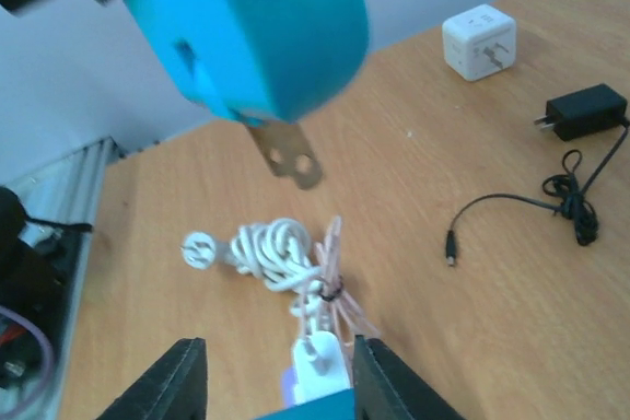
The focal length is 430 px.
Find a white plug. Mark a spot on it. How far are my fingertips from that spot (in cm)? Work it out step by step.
Where the fingertips would meet: at (279, 361), depth ≈ 9.5 cm
White plug: at (478, 36), depth ≈ 44.5 cm
Forward = object depth − fingertip depth = 44.5 − 9.5 = 35.0 cm
Right of the fingertips ≈ 21.0 cm
Down from the fingertips ≈ -21.4 cm
Distance = √(forward² + right² + down²) = √(35.0² + 21.0² + (-21.4)²) = 46.1 cm
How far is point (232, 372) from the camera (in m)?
0.34
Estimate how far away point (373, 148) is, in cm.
46.4
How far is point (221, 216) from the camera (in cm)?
47.3
